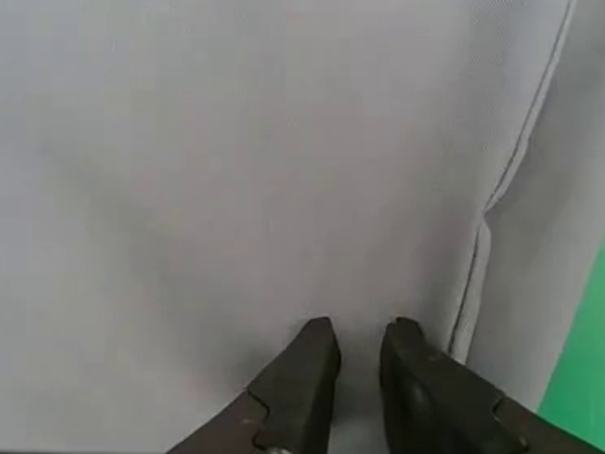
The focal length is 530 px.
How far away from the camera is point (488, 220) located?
10.9 cm

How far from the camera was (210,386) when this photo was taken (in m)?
0.114

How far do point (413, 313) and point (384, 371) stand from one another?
0.70 inches

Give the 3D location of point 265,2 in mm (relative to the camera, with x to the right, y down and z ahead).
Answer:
(-8, -46, 109)

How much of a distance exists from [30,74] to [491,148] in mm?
97

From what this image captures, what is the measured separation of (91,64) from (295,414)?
0.279 feet

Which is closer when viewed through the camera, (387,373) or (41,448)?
(387,373)

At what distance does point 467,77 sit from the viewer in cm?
10.9

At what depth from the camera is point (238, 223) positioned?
112 millimetres

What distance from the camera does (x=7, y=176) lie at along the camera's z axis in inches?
4.42

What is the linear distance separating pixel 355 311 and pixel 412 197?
0.087ft

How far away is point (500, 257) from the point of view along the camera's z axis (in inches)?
4.30

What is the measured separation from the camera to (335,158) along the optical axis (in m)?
0.111

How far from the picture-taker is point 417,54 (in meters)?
0.109

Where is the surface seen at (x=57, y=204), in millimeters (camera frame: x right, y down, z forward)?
(-53, -5, 112)

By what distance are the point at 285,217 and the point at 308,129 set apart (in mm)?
19

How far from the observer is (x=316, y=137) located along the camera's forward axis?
111mm

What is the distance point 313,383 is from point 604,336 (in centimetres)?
6.7

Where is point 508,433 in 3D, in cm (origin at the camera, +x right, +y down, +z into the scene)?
(2.4, 2.5, 6.1)
